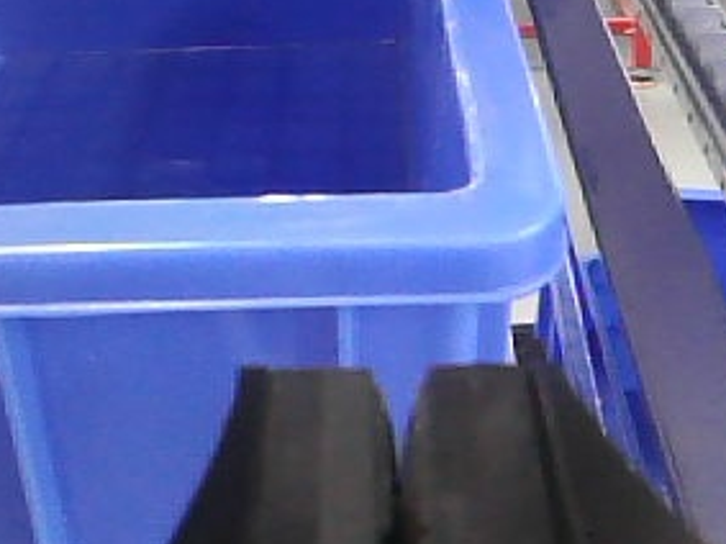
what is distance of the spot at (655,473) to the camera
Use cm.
39.5
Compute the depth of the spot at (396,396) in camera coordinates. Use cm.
24.0
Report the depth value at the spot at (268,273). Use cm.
22.4
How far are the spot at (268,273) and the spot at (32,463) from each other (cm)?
7.2
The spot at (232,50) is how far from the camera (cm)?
68.3
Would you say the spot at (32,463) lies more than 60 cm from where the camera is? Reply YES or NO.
NO.
